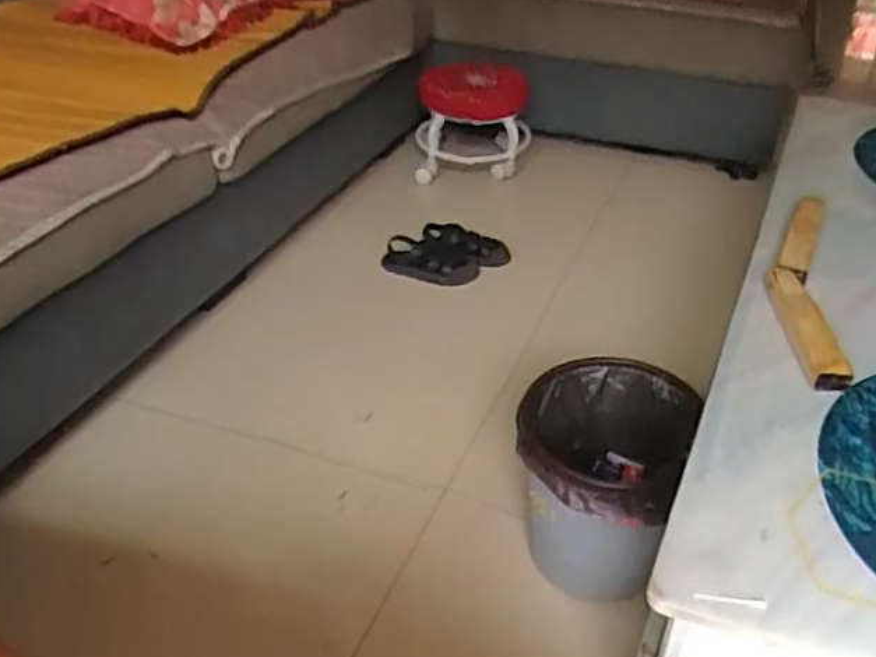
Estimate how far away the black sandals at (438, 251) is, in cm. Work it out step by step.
Edge pixels: (391, 237), (503, 266)
Physical span: about 25.8 cm
Apparent span = sqrt((503 - 391)^2 + (266 - 237)^2) = 116 px
Focal length: about 780 px
Depth = focal length * physical span / apparent span = 780 * 25.8 / 116 = 173.5 cm
